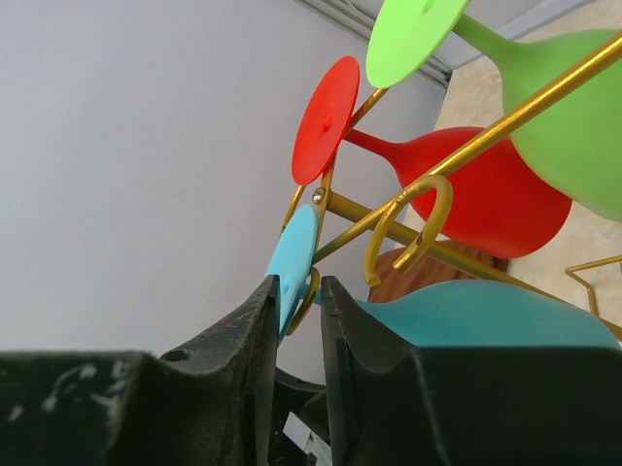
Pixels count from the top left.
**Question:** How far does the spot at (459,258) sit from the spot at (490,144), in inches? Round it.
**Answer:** Approx. 5 inches.

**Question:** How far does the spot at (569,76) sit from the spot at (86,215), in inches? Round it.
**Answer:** Approx. 26 inches.

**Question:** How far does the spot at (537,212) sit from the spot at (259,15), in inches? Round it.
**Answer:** Approx. 25 inches.

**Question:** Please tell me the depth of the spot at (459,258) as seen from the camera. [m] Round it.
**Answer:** Approx. 0.22 metres.

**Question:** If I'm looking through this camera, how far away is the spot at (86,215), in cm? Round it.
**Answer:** Approx. 61 centimetres.

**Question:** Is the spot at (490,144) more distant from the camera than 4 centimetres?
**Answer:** Yes.

